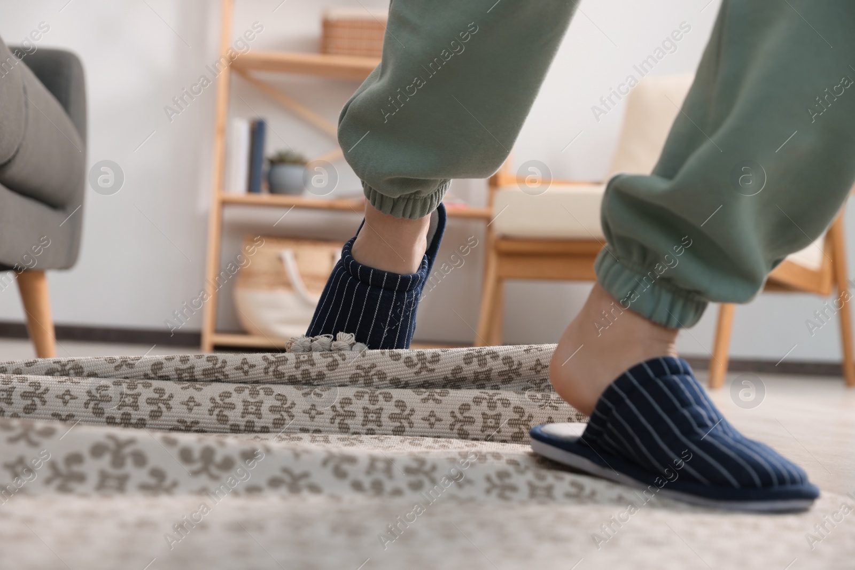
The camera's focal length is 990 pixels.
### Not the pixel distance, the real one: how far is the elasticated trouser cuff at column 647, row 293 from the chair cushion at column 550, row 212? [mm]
I'd say 1139 mm.

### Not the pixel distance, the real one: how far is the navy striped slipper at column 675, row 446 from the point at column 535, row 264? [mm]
I'd say 1313 mm.

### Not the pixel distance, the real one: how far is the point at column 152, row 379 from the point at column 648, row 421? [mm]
I'd say 433 mm.

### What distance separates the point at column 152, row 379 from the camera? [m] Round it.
It's about 0.88 m away.

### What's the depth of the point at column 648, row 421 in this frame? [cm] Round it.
It's roughly 76 cm from the lens.

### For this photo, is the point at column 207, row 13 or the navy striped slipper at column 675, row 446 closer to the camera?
The nearer one is the navy striped slipper at column 675, row 446.

